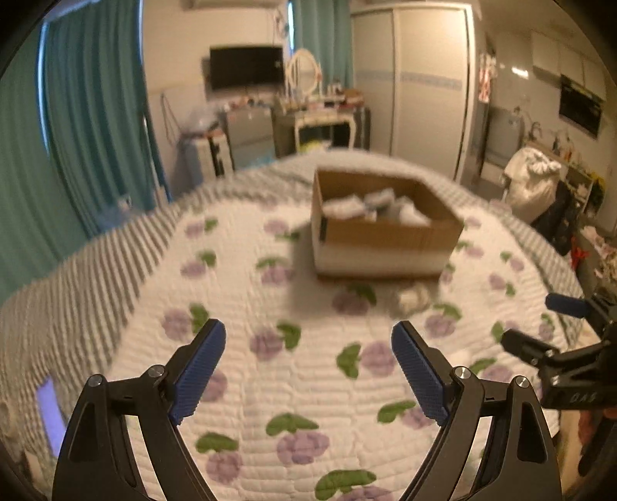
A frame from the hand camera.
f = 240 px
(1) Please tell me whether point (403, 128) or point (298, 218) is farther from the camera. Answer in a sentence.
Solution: Point (403, 128) is further away.
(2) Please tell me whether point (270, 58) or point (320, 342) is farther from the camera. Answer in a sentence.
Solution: Point (270, 58) is further away.
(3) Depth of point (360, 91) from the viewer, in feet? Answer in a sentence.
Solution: It's roughly 7.5 feet from the lens.
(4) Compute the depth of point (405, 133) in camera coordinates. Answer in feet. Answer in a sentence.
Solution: Point (405, 133) sits about 7.0 feet away.
